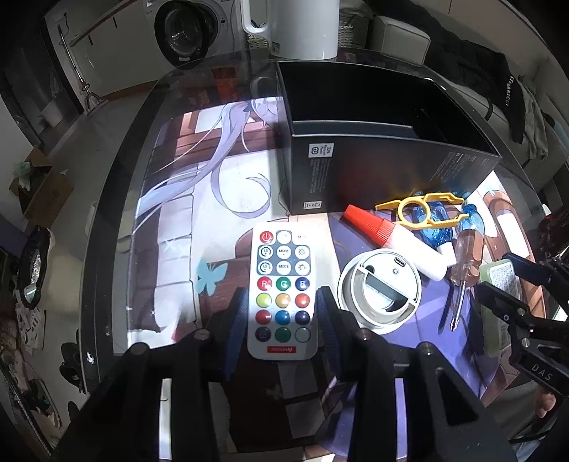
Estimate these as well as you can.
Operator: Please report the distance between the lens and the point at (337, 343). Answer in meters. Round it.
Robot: 0.07 metres
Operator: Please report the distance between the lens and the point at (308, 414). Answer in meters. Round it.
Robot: 0.10 metres
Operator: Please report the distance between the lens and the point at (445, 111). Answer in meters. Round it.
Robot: 0.14 metres
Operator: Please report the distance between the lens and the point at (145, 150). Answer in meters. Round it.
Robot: 0.21 metres
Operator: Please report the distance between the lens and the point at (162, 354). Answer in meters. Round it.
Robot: 0.07 metres
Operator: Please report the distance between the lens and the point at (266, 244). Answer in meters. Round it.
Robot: 0.14 metres
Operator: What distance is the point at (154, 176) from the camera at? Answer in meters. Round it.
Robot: 0.19 metres
